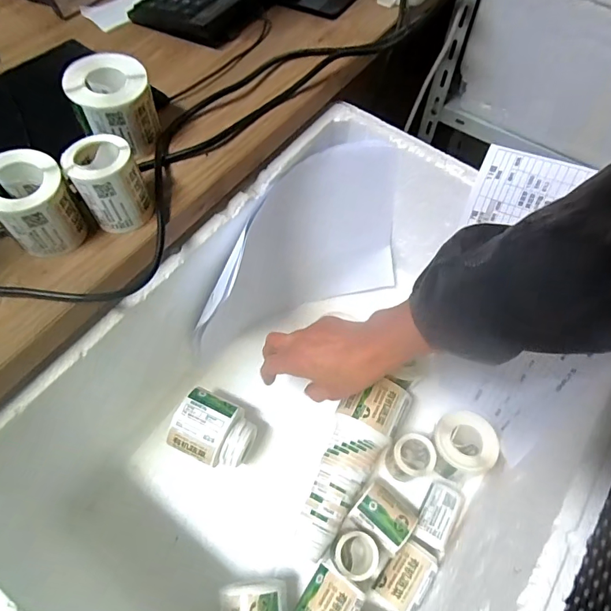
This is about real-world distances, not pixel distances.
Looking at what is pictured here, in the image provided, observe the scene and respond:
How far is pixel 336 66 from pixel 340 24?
88mm

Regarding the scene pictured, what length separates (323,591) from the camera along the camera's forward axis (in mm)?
417

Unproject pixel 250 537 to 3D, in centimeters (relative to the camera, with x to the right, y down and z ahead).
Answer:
(-6.1, 25.8, 48.2)

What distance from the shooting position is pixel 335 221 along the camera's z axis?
56.3 cm

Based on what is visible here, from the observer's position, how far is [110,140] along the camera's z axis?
1.078 ft

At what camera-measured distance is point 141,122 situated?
1.228 ft

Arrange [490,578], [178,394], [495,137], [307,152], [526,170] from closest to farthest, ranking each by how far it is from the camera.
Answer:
[490,578]
[526,170]
[307,152]
[178,394]
[495,137]

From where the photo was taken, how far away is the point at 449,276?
1.067 feet

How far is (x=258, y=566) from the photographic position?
1.529ft

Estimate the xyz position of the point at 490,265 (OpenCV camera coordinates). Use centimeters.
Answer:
(13.2, -2.9, 30.9)

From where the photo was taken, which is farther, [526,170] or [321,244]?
[321,244]

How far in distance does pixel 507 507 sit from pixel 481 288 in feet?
0.708

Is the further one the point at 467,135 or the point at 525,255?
the point at 467,135

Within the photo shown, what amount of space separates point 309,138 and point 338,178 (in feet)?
0.221

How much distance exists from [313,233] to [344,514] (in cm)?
33.6

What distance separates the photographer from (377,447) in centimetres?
47.8

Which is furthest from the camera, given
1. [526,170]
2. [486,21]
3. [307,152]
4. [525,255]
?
[486,21]

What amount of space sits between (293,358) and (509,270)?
0.211 metres

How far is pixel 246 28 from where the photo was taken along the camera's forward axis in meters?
0.498

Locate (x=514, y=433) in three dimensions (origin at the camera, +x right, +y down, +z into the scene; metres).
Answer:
(0.222, 0.136, 0.460)

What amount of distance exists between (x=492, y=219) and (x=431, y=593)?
1.254 ft

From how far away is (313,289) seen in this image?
604mm
